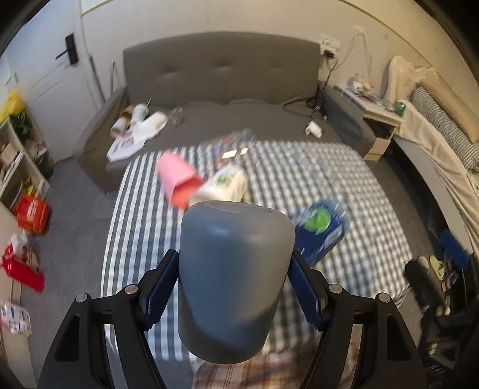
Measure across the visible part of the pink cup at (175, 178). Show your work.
Real size: about 5.8 cm
Edges: (164, 192), (189, 164)
Size in the image = sqrt((189 - 164)^2 + (192 - 164)^2) = 38 px
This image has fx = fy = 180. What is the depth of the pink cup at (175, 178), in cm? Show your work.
Depth = focal length * real size / size in the image = 180 * 5.8 / 38 = 27.5 cm
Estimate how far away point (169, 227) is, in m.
0.282
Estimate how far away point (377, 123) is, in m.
0.978
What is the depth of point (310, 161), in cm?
37.2
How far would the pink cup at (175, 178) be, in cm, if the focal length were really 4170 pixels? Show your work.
Depth = focal length * real size / size in the image = 4170 * 5.8 / 38 = 636.5 cm
